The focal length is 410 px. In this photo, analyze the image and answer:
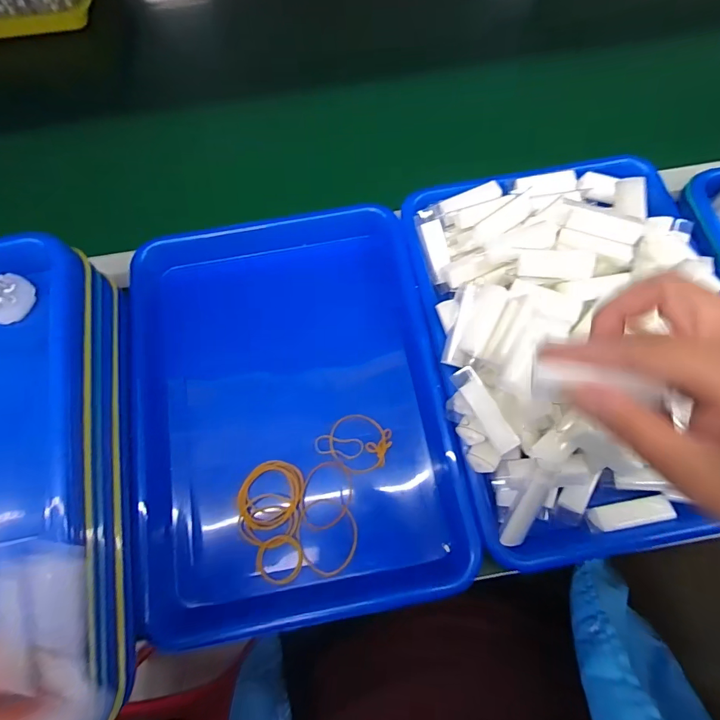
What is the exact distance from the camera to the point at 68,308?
0.954ft

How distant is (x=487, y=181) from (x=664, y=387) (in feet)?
0.932

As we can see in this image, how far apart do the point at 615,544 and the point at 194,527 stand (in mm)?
322

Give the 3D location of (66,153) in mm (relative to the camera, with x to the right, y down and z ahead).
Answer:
(-616, -434, 859)

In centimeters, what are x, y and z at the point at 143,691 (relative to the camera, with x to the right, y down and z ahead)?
(-44.0, 67.5, 83.4)

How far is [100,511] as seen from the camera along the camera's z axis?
0.273 metres

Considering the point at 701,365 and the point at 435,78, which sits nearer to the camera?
the point at 701,365

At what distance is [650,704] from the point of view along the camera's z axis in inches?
8.87

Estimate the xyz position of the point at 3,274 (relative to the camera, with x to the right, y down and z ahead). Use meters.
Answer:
(-0.262, -0.063, 0.300)

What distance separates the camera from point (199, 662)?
2.882ft

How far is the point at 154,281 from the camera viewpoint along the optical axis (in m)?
0.373

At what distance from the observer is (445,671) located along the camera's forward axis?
325mm

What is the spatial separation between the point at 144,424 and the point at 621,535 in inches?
14.53

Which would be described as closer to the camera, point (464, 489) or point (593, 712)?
point (593, 712)

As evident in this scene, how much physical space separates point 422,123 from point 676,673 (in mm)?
1434

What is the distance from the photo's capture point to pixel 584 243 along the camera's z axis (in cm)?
33.5

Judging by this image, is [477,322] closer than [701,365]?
No

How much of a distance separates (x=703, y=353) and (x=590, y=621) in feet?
0.790

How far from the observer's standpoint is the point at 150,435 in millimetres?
330

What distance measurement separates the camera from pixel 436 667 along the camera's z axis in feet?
1.079

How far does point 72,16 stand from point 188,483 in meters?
0.588

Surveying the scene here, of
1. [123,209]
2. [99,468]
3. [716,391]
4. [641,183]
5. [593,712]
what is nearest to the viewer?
[716,391]

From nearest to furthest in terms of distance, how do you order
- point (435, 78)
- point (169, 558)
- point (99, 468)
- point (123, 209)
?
point (99, 468)
point (169, 558)
point (123, 209)
point (435, 78)
